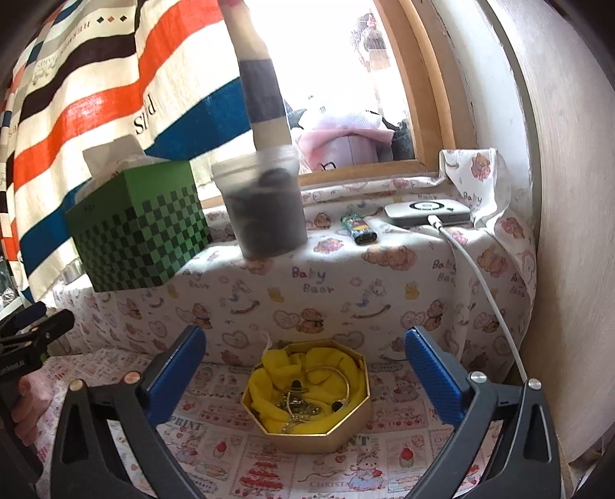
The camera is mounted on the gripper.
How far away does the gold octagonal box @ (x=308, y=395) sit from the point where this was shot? Approx. 21 centimetres.
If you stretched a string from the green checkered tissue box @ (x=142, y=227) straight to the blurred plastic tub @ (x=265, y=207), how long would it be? Approx. 13 centimetres.
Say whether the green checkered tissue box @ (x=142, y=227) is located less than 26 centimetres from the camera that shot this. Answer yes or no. Yes.
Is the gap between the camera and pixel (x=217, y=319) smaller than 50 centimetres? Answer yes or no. Yes.
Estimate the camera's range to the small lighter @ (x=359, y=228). Approx. 23 centimetres.
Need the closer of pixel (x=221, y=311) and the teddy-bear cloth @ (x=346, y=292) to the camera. The teddy-bear cloth @ (x=346, y=292).
